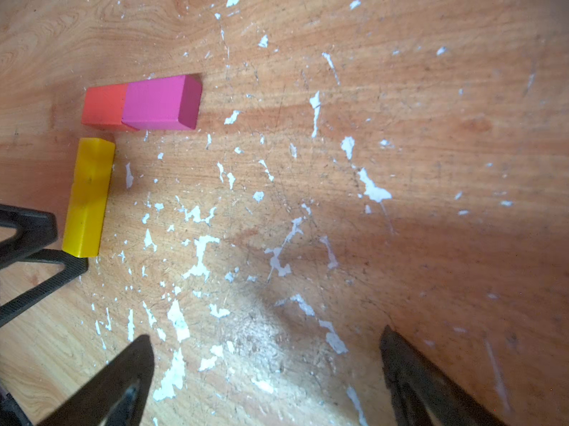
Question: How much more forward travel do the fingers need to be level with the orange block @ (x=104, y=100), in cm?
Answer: 14.6 cm

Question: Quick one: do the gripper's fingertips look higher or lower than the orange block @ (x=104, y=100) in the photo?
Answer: lower

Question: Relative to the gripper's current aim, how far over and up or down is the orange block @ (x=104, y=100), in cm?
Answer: 13.3 cm to the left and 7.5 cm up

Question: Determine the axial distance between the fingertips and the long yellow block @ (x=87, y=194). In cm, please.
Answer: 11.5 cm

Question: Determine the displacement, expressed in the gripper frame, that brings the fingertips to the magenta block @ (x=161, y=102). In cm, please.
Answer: 7.2 cm to the left, 7.6 cm up and 10.9 cm forward

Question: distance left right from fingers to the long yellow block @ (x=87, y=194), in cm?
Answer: 14.6 cm to the left

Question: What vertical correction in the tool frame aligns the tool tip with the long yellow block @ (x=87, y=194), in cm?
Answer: 1.2 cm up

